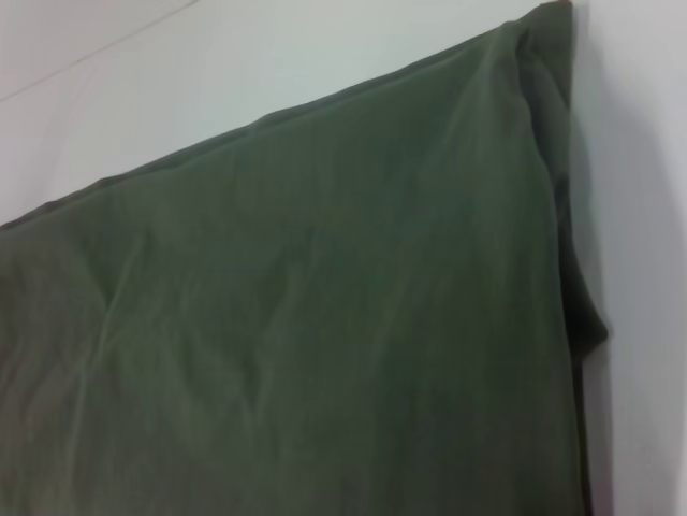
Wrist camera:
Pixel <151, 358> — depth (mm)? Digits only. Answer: 359
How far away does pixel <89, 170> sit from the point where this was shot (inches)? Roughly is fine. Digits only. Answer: 20
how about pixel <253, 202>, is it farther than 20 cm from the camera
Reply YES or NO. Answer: YES
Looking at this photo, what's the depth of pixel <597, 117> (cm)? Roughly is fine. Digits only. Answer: 26
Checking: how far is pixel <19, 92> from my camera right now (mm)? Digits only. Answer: 644
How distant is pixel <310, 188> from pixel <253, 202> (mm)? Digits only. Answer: 38
